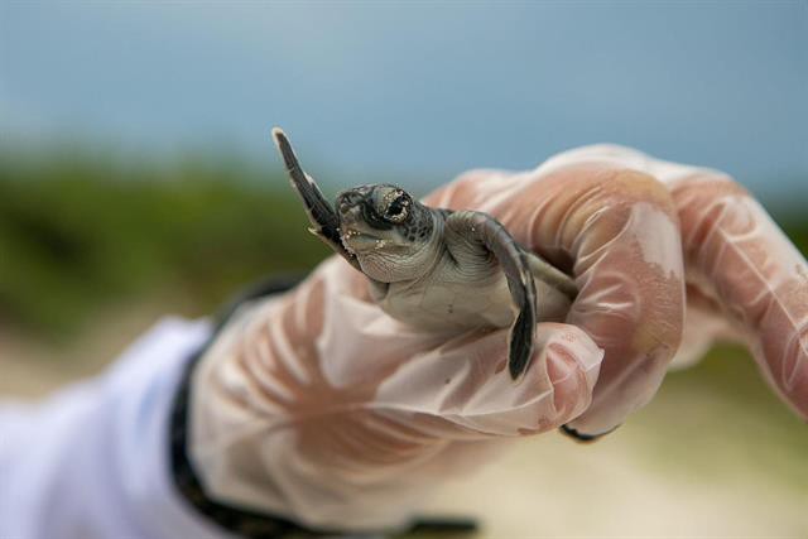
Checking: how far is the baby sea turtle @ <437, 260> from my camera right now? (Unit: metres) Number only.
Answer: 0.245
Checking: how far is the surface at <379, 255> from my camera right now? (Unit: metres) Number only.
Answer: 0.238
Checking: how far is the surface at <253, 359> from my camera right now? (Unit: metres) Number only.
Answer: 0.362
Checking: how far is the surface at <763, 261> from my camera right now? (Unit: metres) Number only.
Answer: 0.267
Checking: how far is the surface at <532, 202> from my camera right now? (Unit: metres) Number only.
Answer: 0.272
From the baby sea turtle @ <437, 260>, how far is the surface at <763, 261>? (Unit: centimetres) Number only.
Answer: 8.2
